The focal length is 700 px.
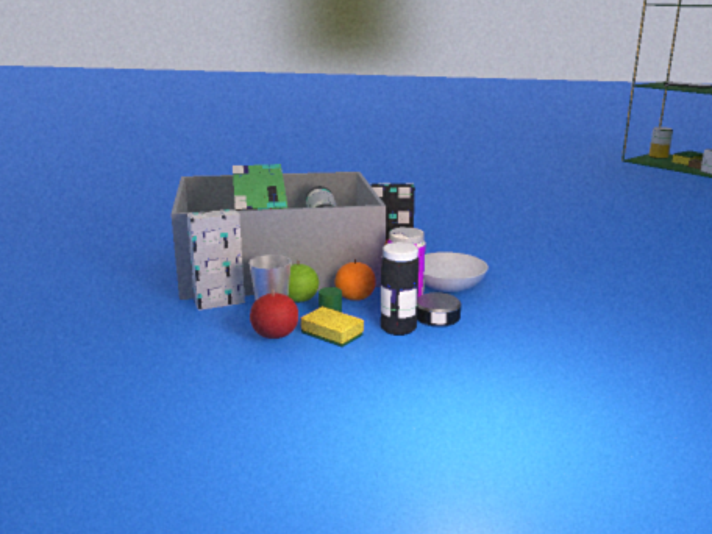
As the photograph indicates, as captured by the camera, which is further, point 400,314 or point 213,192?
point 213,192

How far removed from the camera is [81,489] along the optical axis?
0.832 m

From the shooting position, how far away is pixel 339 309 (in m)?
1.263

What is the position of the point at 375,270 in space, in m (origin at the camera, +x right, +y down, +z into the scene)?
(0.040, 0.008, 1.401)

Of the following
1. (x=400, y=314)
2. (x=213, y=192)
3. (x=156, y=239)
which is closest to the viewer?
(x=400, y=314)

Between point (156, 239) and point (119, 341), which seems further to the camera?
point (156, 239)

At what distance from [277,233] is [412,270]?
1.014ft

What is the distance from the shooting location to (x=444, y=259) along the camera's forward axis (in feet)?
4.845

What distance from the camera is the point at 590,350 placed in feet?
3.780

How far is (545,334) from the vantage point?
3.964 ft

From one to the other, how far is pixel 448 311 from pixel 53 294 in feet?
2.498

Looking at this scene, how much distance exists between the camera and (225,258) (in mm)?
1296

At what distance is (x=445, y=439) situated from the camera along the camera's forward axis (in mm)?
917

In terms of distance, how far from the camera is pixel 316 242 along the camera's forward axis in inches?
53.52

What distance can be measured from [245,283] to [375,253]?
25.9cm

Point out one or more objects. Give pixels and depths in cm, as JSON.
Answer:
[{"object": "jar", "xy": [398, 288], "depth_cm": 116.9}, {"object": "can", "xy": [437, 309], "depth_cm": 122.6}, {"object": "sponge", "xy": [331, 327], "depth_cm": 117.1}, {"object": "bowl", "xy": [453, 269], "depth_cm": 146.8}]

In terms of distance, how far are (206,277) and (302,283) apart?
0.173m

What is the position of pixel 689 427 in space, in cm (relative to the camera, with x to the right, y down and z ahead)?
(46.1, 22.2, 93.8)
